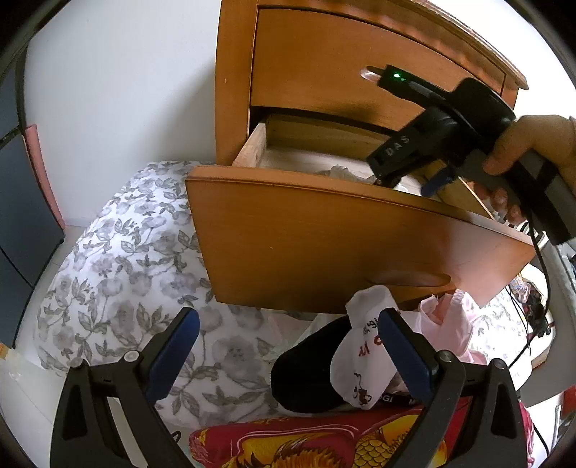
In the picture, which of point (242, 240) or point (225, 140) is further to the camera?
point (225, 140)

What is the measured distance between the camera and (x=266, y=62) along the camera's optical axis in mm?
205

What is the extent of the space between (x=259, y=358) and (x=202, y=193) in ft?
0.859

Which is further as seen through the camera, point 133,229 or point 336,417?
point 133,229

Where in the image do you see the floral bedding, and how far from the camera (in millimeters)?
(119, 266), 365 millimeters

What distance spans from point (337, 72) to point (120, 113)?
32.39 inches

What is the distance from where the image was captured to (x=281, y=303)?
8.48 inches

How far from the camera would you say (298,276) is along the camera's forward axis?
7.13 inches

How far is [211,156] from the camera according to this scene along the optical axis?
2.274 ft

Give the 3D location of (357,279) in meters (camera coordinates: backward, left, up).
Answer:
(-0.181, -0.060, -0.028)

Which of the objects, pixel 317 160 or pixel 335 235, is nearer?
pixel 335 235

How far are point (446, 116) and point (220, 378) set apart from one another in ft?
1.259

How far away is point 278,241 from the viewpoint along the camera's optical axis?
0.502ft

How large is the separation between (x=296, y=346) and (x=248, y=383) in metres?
0.118

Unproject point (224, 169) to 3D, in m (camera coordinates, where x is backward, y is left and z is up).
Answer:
(-0.125, 0.038, 0.047)

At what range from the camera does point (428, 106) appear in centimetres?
12.1

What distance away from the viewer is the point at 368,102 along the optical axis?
0.772ft

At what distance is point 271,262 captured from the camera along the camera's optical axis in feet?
0.557
